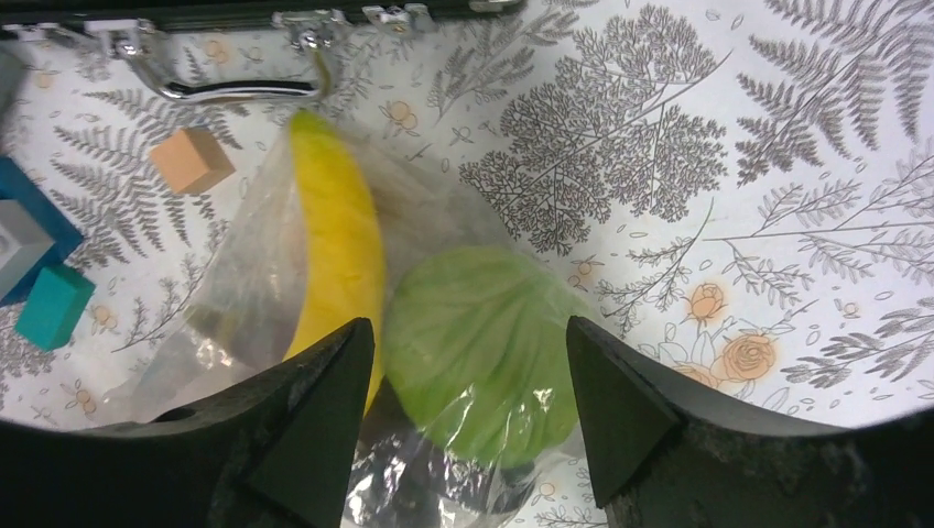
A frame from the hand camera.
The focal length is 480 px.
Query: The length of the teal block at 63,290 is what?
A. 26mm
B. 52mm
C. 106mm
Result: B
Query: Measure how far the teal block at 63,290 and the yellow banana at 341,226 are from each other.
A. 118mm
B. 210mm
Result: B
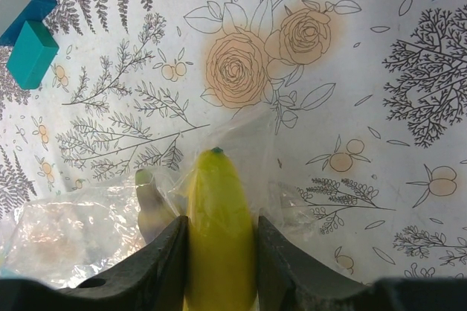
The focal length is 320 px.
Query: Measure how far the banana at 221,290 and the teal block at 35,50 are from each other.
A. 351mm
B. 227mm
Result: B
